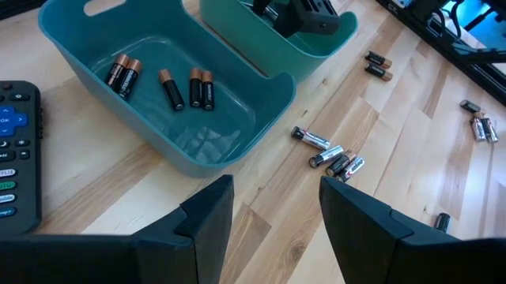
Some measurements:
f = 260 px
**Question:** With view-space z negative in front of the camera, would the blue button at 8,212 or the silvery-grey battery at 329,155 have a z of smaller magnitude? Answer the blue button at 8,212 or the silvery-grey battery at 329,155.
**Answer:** the blue button

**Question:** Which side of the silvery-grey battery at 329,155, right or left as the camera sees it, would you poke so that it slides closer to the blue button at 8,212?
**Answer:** right

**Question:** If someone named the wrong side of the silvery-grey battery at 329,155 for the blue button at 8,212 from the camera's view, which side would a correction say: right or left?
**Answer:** left

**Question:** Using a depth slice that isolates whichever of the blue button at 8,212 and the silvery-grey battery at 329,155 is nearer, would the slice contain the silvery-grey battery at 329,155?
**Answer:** no

